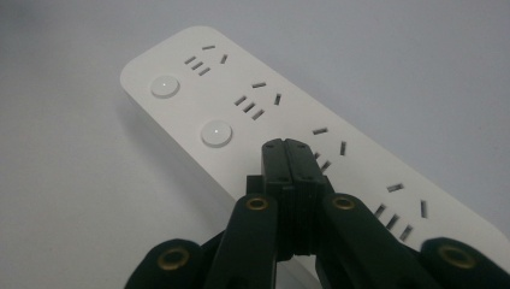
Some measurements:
(1) Along the camera axes (x right, y down, z forward), how far is the round button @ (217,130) from the camera in each direction? Give signed values in metres.
Solution: (-0.018, -0.007, 0.127)
(2) Hey, could you tell me where the white power strip sits relative to the gripper camera? Give me x, y, z in metres, with the axes defined as x right, y down, z forward.
Solution: (-0.018, -0.020, 0.136)
